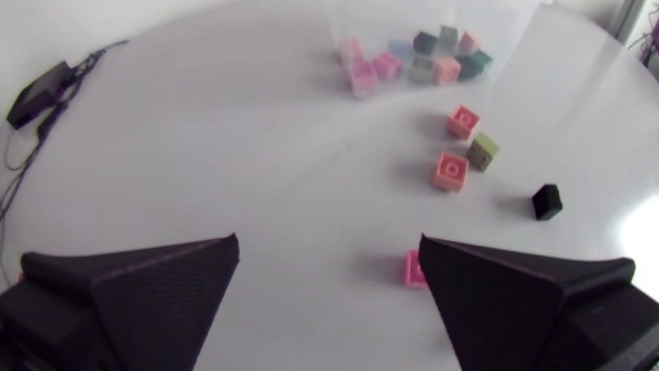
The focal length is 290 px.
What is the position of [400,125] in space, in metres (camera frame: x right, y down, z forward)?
(0.087, -0.073, 0.343)

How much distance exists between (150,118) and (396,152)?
36.5 cm

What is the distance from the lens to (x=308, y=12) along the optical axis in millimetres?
491

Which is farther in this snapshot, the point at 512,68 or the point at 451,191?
the point at 512,68

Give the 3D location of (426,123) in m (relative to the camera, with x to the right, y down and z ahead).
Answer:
(0.121, -0.076, 0.343)

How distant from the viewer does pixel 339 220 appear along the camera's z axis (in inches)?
11.46

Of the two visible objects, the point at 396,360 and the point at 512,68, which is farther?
the point at 512,68

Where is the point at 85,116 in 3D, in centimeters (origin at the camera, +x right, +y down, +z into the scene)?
(-48.1, -12.7, 41.0)

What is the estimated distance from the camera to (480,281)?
0.237ft

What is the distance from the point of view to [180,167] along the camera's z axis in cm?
33.4

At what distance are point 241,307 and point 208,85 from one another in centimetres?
32.8

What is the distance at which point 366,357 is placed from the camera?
226 millimetres

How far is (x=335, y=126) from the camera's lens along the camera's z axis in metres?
0.348

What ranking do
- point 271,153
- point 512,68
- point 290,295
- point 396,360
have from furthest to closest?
point 512,68, point 271,153, point 290,295, point 396,360

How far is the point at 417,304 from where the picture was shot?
0.805 feet

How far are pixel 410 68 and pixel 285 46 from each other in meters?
0.221

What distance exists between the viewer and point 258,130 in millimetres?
353

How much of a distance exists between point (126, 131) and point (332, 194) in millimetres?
346

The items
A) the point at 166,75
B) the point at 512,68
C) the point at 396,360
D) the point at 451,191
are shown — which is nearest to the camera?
the point at 396,360

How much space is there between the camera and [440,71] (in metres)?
0.340

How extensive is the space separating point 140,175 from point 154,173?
2.6 cm

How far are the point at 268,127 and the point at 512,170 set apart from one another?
30.8cm

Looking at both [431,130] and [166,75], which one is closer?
[431,130]
